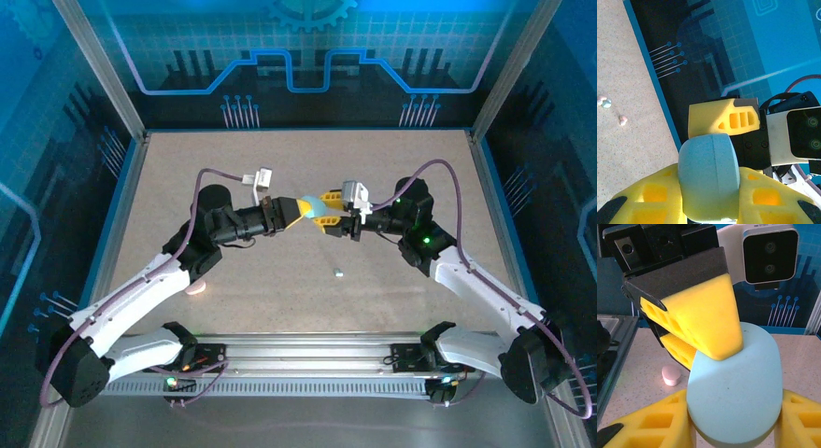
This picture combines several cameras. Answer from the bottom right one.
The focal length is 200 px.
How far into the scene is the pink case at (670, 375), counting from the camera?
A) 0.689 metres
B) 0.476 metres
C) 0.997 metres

B

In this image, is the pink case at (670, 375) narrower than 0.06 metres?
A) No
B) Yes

B

